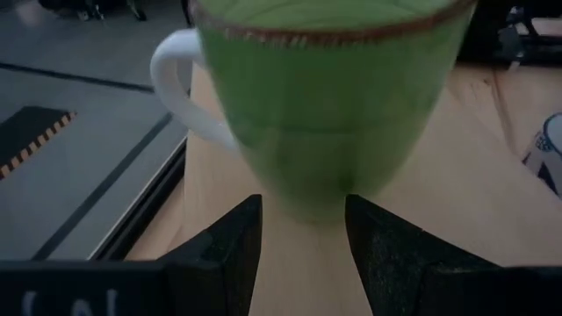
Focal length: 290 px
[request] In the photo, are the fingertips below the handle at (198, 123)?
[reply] yes
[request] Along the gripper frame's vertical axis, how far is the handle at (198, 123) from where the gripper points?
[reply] up: 25 millimeters
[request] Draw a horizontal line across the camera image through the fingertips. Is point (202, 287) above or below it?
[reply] below
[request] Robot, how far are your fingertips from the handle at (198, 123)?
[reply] 71 millimeters
